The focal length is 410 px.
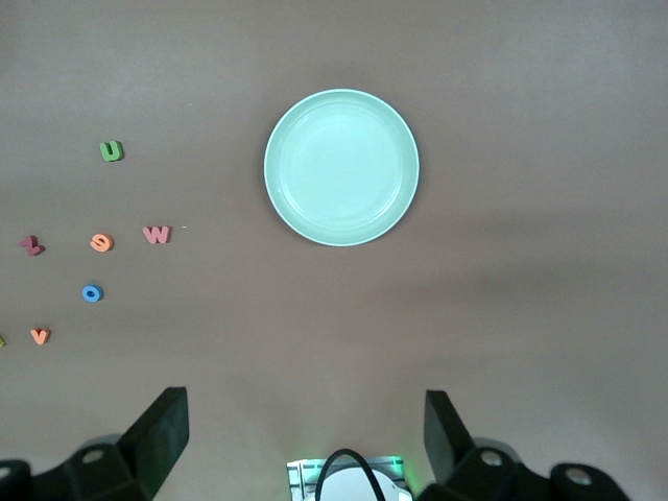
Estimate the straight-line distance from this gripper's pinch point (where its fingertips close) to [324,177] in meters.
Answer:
0.410

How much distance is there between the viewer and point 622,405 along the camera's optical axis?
0.651m

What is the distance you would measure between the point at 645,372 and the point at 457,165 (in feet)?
1.499

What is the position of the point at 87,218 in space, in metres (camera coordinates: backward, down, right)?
(-0.563, -0.047, -0.350)

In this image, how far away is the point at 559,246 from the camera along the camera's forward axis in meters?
0.574

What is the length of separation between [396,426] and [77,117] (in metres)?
0.653

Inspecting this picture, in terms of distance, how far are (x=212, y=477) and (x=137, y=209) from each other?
0.475 metres

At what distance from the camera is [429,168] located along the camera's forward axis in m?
0.543

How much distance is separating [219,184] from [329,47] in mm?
226

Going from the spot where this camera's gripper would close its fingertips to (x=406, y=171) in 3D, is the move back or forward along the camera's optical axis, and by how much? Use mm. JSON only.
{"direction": "forward", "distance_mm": 366}

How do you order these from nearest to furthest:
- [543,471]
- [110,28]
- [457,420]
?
[457,420]
[110,28]
[543,471]

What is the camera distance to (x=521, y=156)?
0.539 m

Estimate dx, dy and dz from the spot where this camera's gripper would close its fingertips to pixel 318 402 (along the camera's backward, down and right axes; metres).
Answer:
(-0.486, 0.183, -0.018)

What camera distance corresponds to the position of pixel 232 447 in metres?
0.676

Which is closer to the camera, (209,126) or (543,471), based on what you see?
(209,126)

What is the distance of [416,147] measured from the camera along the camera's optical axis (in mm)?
535

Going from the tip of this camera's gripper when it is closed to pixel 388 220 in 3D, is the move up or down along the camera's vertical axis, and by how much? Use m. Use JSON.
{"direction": "up", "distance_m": 0.102}

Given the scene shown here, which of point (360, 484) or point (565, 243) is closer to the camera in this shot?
point (565, 243)

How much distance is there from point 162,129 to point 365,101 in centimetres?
26.8

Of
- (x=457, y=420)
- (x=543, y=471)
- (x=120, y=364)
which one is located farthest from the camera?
(x=543, y=471)

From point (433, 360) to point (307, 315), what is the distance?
209 mm

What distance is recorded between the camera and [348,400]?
0.649 meters

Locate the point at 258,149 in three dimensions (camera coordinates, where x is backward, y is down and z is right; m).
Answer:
(-0.536, -0.136, -0.104)

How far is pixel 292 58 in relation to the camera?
0.504m

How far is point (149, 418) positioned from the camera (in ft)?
0.410

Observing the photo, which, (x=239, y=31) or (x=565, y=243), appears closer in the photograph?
(x=239, y=31)

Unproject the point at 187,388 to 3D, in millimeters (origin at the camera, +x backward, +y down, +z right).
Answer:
(-643, 219, -239)
